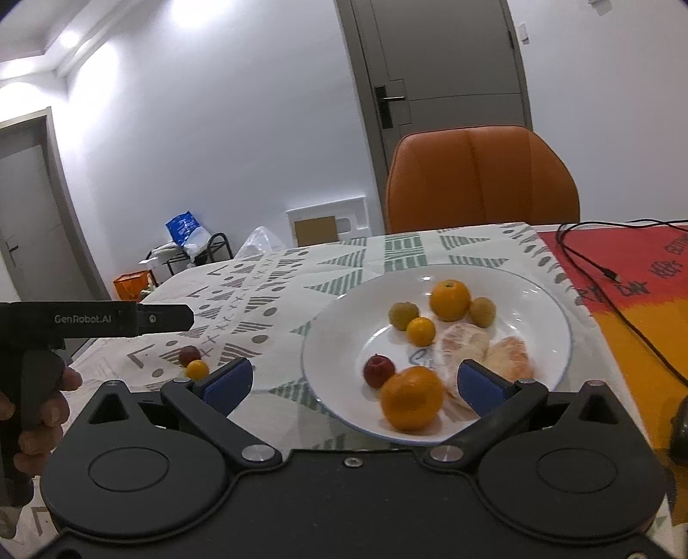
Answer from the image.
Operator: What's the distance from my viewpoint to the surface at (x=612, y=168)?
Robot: About 75.0 centimetres.
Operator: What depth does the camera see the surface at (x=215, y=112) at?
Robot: About 155.6 centimetres.
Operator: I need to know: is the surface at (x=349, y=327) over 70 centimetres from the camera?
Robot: No.
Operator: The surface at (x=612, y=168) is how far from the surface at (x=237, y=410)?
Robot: About 118.2 centimetres.
